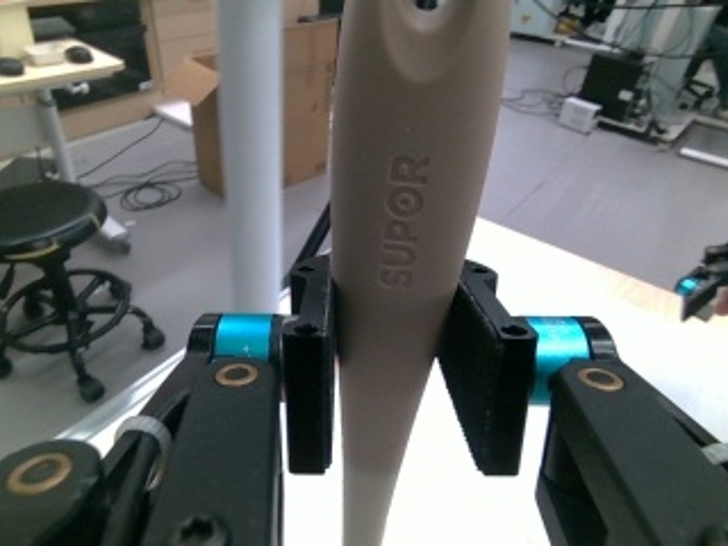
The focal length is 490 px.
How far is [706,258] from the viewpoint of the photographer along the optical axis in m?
0.434

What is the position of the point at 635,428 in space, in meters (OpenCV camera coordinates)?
(0.034, 0.019, 0.062)

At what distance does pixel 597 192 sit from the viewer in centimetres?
239.5

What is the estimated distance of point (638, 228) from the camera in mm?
2149

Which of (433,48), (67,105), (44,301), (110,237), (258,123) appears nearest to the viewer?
(433,48)

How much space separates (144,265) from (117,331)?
0.318 m

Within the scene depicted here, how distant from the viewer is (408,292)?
89 mm

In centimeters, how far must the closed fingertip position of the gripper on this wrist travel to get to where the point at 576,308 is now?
62.8

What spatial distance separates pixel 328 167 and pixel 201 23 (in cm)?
116.9

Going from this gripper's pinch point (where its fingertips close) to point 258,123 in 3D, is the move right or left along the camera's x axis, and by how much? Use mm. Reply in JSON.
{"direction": "left", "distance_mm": 37}

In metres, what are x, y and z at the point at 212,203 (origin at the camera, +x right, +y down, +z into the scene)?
(-0.626, -0.287, 2.002)

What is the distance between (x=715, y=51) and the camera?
3136 mm

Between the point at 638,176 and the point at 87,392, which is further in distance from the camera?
the point at 638,176

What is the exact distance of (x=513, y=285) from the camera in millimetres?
700

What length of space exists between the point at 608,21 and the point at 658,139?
6.505ft

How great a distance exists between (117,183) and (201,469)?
7.542ft

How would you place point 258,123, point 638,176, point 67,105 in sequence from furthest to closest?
point 638,176 > point 67,105 > point 258,123

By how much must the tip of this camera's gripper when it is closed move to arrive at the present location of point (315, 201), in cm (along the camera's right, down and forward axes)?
(-21.7, -31.3, 198.7)

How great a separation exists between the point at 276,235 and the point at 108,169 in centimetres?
231.9

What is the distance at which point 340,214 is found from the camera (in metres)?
0.085

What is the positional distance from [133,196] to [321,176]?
0.829 metres

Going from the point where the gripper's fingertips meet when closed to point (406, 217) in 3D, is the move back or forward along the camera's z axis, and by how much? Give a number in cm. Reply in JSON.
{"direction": "back", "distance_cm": 3.2}

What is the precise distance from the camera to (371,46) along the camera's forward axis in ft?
0.226

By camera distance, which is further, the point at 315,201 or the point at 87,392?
the point at 315,201

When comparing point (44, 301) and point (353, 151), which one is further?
point (44, 301)

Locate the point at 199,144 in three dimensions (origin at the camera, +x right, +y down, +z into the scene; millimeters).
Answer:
(-674, -524, 1971)

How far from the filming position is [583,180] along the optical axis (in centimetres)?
247.4
